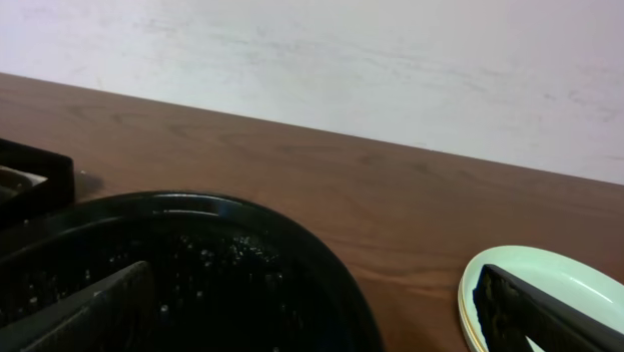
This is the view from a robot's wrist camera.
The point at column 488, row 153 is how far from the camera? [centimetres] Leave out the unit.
60.5
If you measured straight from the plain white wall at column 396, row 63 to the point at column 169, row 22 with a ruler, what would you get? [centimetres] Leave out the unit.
40.5
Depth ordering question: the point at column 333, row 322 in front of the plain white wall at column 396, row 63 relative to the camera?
yes
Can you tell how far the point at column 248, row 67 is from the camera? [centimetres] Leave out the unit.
58.8
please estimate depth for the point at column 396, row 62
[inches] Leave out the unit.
21.7
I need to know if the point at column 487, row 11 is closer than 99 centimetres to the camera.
yes
